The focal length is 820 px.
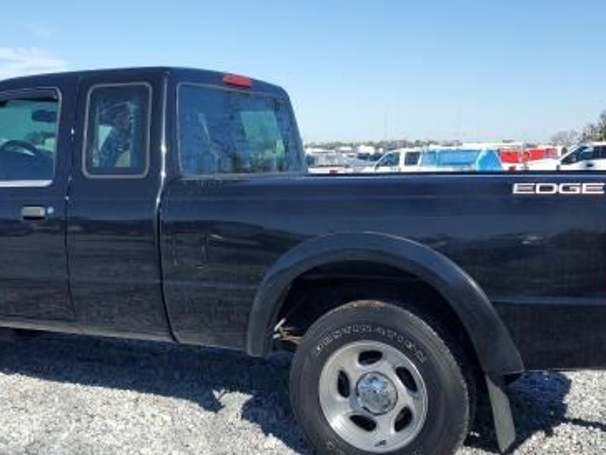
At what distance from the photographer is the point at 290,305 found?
417cm

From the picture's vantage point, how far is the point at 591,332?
136 inches

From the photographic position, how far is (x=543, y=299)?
3.49 meters

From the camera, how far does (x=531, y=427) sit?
4.58 metres

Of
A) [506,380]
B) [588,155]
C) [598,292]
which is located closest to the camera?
[598,292]

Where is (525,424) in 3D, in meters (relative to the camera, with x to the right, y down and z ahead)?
(1.25, 1.11, 4.63)

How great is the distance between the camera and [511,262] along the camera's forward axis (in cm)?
351

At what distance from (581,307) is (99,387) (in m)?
3.15

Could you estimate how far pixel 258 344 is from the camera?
3952 millimetres

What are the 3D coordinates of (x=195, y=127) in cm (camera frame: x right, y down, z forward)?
(-60, -56, 459)

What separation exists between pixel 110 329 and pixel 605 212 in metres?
2.56

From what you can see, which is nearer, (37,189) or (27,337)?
(37,189)

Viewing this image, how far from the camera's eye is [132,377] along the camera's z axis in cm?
548

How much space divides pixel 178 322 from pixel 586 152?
31.8m

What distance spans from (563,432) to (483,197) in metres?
1.69

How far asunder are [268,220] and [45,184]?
1436mm

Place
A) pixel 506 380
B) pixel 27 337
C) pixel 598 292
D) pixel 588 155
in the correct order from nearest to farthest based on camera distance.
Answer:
1. pixel 598 292
2. pixel 506 380
3. pixel 27 337
4. pixel 588 155

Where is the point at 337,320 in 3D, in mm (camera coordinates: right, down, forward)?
(158, 437, 3821)

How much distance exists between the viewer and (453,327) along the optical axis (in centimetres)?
388

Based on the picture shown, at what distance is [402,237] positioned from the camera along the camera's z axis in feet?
12.0

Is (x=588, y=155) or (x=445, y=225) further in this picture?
(x=588, y=155)

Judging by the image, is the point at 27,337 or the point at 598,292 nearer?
the point at 598,292

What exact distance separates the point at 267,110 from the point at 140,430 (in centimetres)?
225
